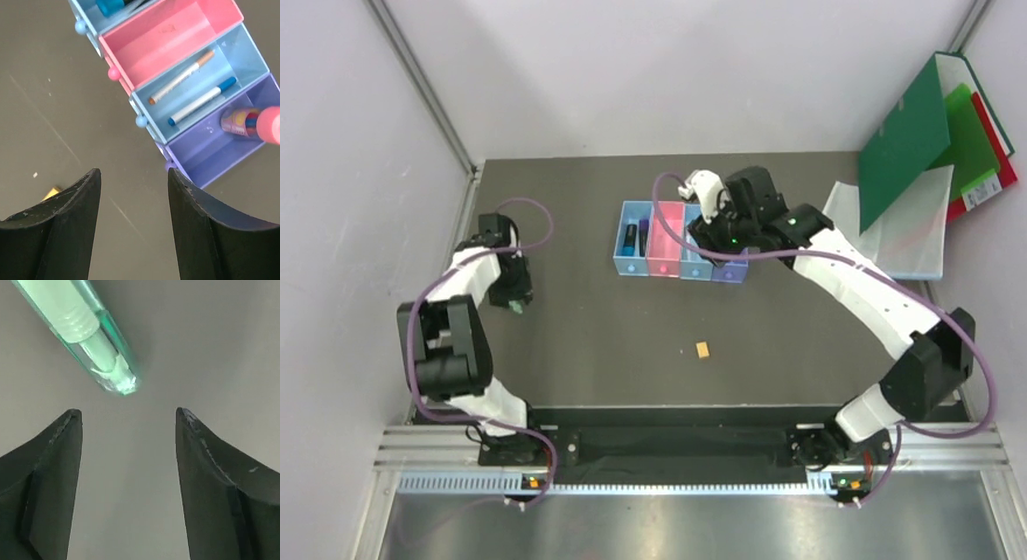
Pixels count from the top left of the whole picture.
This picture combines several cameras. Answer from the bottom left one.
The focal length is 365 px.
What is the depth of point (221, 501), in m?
0.072
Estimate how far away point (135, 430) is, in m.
0.200
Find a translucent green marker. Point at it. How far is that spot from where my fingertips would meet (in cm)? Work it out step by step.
Where the fingertips would meet: at (127, 416), depth: about 14.9 cm
Translucent green marker: at (68, 310), depth: about 15.0 cm
Ahead = object depth - fingertip depth = 15.0 - 14.9 = 0.1 cm
Right of the fingertips: about -2.4 cm
Down from the fingertips: about -4.4 cm
Total distance = sqrt(ahead^2 + right^2 + down^2) = sqrt(0.1^2 + (-2.4)^2 + (-4.4)^2) = 5.0 cm
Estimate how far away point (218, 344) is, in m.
0.167
